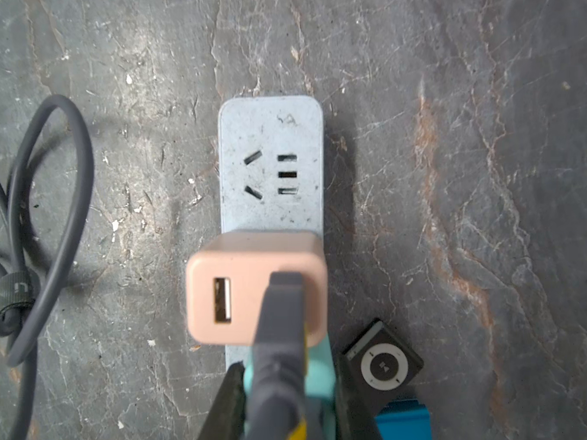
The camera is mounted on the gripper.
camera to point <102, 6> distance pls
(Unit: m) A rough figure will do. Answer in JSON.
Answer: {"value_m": 0.14}
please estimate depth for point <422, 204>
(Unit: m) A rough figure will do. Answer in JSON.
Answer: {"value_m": 0.15}
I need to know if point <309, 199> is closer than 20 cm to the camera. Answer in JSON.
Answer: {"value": true}
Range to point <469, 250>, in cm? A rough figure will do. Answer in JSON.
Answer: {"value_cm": 15}
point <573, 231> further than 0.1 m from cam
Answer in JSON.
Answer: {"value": true}
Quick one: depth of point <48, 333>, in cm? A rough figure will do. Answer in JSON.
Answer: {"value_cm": 16}
